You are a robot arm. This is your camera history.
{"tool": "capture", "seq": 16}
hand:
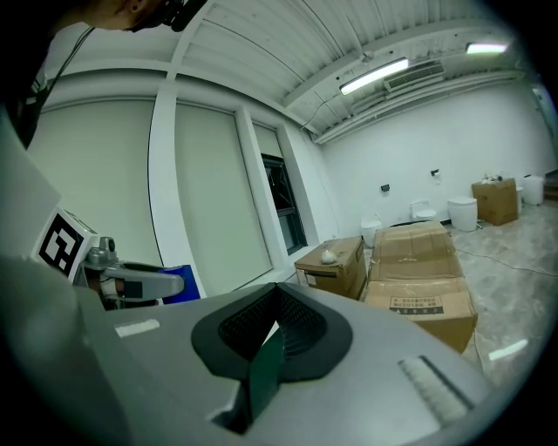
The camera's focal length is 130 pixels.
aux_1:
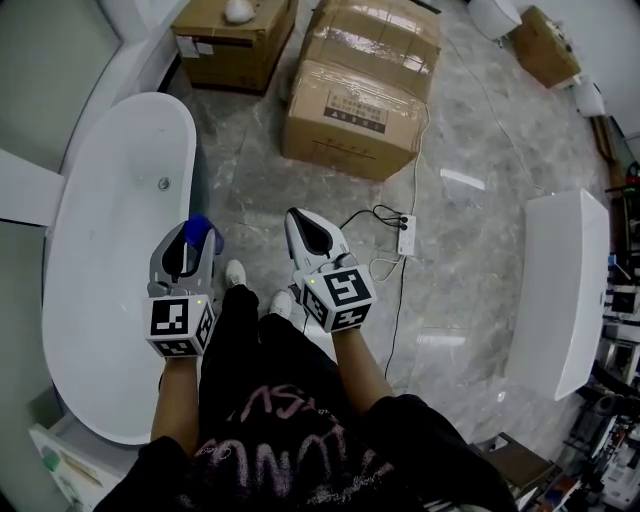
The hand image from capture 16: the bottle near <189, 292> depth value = 15 centimetres
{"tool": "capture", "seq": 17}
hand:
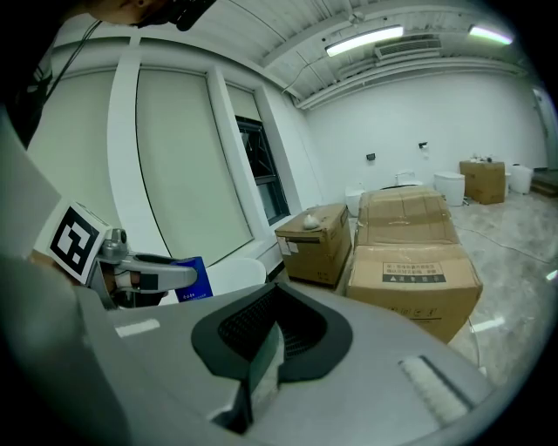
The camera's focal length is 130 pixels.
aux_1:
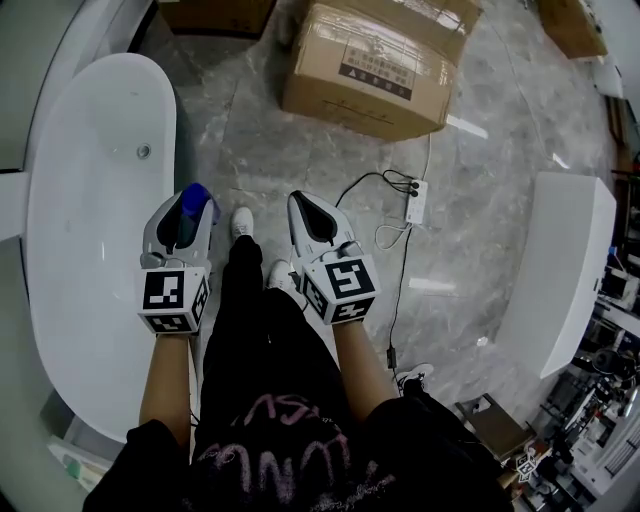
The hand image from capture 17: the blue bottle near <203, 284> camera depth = 17 centimetres
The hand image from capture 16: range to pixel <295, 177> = 204 centimetres
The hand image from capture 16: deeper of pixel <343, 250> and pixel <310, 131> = Pixel <310, 131>
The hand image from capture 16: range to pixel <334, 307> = 7 centimetres
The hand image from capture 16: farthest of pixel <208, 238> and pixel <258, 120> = Pixel <258, 120>
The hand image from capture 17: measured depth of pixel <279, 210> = 211 centimetres
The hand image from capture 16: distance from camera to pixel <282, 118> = 200 centimetres
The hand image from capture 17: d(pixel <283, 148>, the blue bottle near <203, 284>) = 196 centimetres
